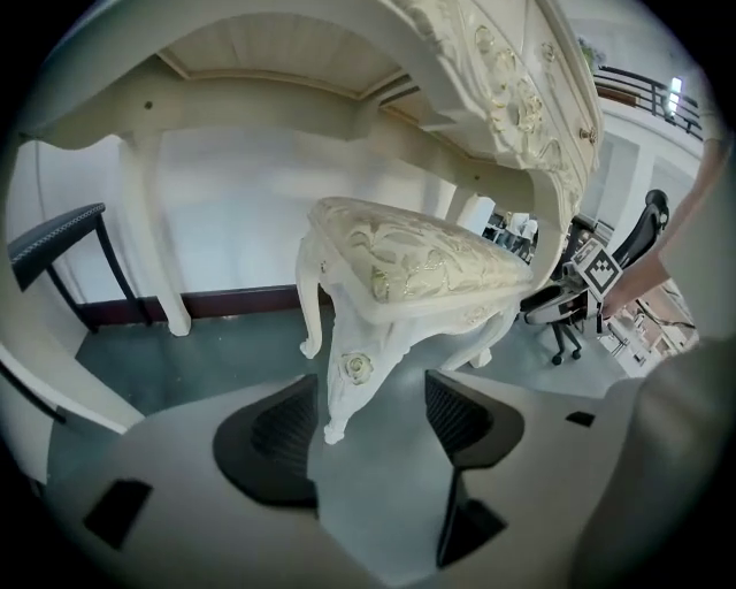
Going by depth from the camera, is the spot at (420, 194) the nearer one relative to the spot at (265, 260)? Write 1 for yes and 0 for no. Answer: 0
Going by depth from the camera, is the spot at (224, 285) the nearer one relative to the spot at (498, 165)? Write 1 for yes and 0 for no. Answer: 0
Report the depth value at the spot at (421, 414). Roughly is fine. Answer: It's about 42 centimetres away.
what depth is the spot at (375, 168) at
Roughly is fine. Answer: Roughly 45 centimetres.
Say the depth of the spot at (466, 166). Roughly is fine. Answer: About 43 centimetres.
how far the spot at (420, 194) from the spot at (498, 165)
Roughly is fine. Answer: I'd say 28 centimetres.
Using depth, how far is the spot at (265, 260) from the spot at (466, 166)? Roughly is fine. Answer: Estimated: 68 centimetres.
